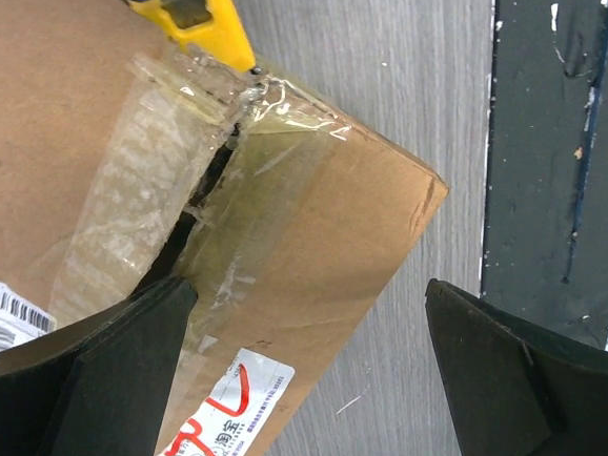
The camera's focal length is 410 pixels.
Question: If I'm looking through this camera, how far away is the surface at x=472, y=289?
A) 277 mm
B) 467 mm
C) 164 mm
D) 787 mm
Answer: A

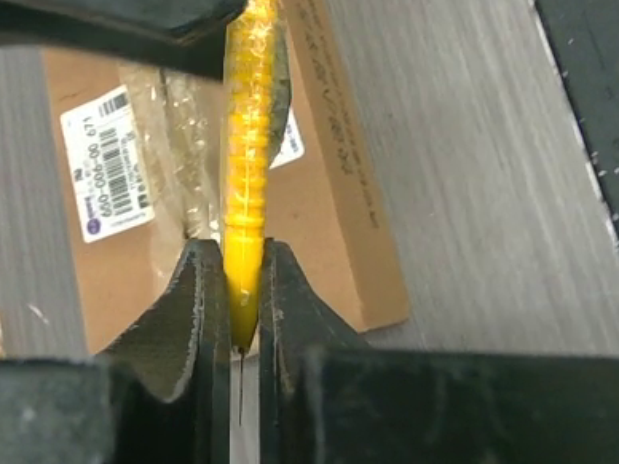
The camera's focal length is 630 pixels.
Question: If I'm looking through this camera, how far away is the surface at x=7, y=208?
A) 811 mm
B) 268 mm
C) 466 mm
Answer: C

